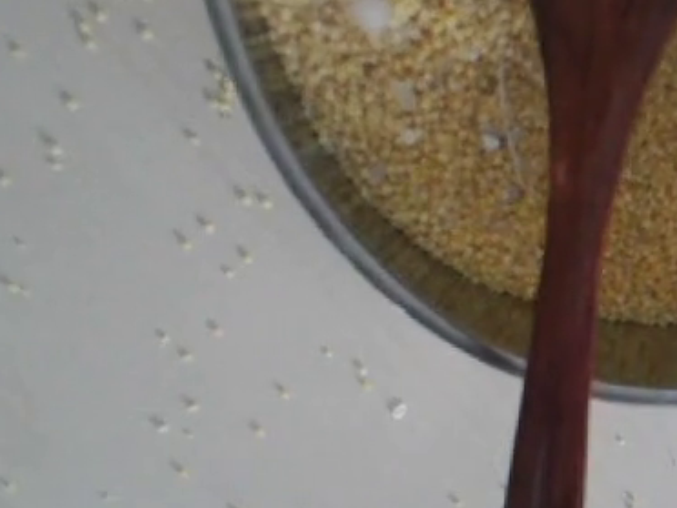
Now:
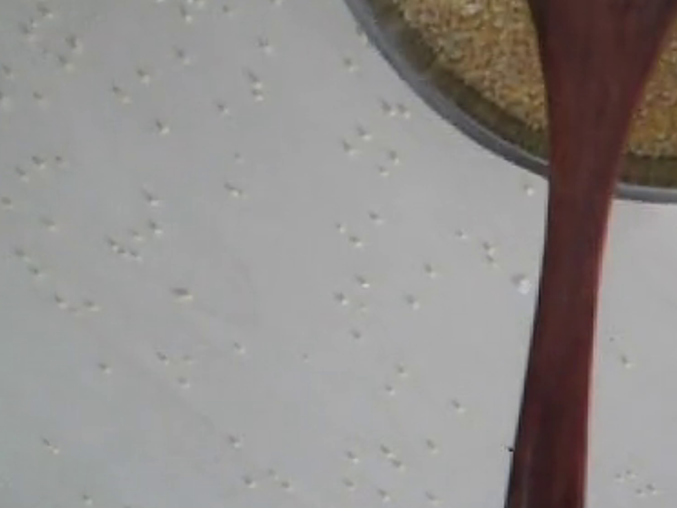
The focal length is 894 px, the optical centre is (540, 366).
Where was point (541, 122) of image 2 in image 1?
[484, 277]
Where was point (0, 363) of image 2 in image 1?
out of view
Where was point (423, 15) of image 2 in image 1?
[345, 139]
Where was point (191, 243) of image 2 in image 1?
out of view
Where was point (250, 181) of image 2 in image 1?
[36, 274]
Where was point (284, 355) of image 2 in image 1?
[74, 493]
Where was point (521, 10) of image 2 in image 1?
[471, 141]
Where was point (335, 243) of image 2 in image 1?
[156, 356]
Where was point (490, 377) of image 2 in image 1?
out of view
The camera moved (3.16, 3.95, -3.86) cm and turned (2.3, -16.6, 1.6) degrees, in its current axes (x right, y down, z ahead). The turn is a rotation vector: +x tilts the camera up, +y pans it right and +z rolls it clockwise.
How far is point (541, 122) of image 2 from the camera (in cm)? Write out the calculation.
In image 1: (484, 277)
Lens distortion: small
Without the rotation = (484, 277) rotated by (-2.3, 16.6, -1.6) degrees = (744, 310)
Shift in x = 744 - 541 = 203 px
Pixels from centre = 744 - 540 = 204 px
Depth = (focal length * move right - pixels from centre * move ahead) / shift = (894 * 3.16 - 204 * (-3.86)) / 203 = (2825.04 - (-787.44)) / 203 = 3612.48 / 203 = 17.8 cm
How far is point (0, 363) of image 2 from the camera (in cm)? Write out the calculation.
In image 1: out of view, so can't triangulate
Depth by eye: about 25.3 cm
